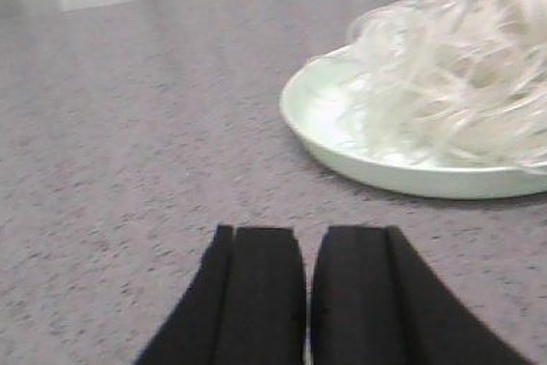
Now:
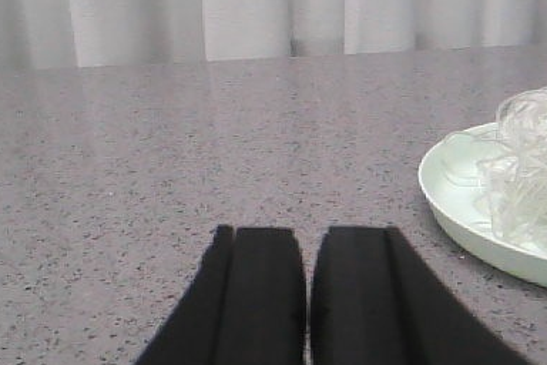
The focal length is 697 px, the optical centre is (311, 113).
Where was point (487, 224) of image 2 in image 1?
[352, 142]
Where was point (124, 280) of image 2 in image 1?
out of view
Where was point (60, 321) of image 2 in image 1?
out of view
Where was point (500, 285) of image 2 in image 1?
[367, 199]
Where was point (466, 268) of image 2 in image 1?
[335, 187]
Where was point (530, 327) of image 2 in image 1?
hidden
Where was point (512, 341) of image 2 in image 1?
hidden
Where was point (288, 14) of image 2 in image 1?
out of view
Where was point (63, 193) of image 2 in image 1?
out of view
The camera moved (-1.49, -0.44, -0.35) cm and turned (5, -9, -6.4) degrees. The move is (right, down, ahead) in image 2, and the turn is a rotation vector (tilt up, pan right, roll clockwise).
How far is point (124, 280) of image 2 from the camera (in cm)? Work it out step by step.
Same point in image 1: out of view, so can't triangulate
Depth: about 32.9 cm
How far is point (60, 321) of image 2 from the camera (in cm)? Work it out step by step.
Same point in image 1: out of view, so can't triangulate
Depth: about 30.0 cm
